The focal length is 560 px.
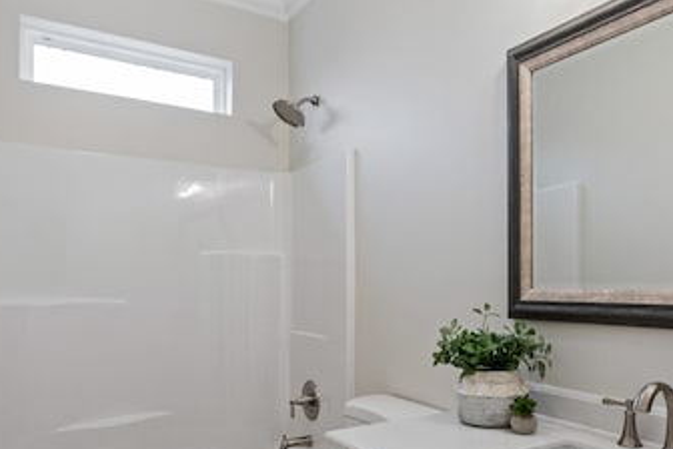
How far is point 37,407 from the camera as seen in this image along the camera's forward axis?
96.3 inches

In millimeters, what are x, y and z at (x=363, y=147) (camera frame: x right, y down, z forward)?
(124, -302, 2348)

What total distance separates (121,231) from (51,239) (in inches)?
10.6

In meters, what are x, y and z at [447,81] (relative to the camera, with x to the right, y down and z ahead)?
(0.37, -0.45, 1.84)

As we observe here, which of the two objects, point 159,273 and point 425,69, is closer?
point 425,69

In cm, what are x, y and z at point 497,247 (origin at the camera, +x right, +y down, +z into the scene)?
(47, 7, 157)

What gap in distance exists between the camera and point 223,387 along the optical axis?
2.75 m

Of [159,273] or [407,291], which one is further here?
[159,273]

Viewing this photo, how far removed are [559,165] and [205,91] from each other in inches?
84.2

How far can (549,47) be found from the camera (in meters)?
1.43

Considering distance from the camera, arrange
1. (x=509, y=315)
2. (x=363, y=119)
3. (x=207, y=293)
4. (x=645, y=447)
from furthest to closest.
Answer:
(x=207, y=293) > (x=363, y=119) > (x=509, y=315) > (x=645, y=447)

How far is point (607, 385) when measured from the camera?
1199 millimetres

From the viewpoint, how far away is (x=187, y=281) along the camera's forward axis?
2789 millimetres

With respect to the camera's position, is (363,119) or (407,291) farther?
(363,119)

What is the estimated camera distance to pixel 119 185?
2719 millimetres

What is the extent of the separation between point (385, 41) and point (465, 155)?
0.71 m

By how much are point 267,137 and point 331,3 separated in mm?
749

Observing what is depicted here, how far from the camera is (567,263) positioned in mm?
1336

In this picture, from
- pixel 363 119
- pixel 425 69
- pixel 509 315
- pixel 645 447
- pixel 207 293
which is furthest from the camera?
pixel 207 293

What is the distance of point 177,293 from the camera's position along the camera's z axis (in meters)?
2.76

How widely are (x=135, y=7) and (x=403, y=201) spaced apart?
1668mm

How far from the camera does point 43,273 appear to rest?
8.41ft

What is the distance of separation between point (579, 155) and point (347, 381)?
1.36 m
